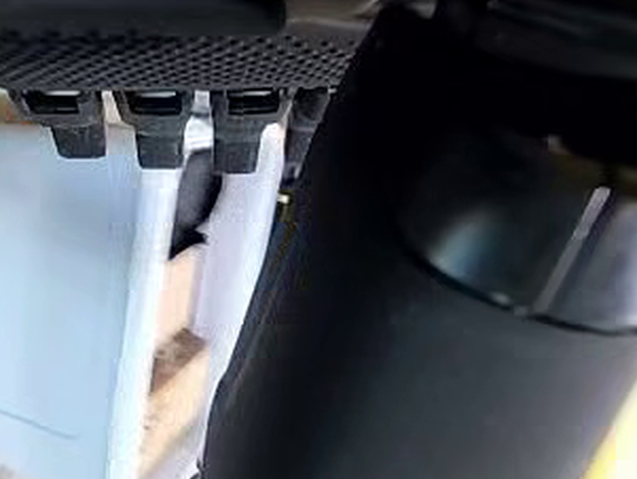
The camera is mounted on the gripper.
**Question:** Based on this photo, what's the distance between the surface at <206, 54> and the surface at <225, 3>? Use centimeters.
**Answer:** roughly 3.9 centimeters

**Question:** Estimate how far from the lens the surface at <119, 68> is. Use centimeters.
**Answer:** 10.5 centimeters from the camera.

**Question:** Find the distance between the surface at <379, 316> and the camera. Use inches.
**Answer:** The depth is 2.3 inches.

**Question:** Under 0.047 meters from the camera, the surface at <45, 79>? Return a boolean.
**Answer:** False

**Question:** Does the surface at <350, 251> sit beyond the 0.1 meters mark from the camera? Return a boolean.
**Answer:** False

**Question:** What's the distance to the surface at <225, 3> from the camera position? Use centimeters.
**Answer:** 5.9 centimeters or so.

